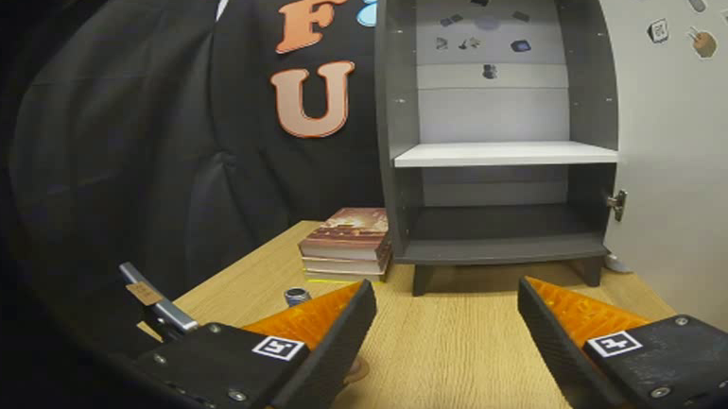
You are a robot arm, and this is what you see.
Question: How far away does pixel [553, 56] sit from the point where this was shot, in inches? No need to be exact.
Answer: 21 in

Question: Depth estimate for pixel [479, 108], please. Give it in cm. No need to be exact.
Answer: 64 cm

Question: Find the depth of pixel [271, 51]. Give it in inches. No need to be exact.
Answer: 37 in

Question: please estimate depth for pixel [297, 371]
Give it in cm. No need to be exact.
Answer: 8 cm

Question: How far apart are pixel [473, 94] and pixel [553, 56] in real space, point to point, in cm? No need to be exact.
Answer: 25 cm

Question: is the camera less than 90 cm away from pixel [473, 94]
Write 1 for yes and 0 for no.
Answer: 1

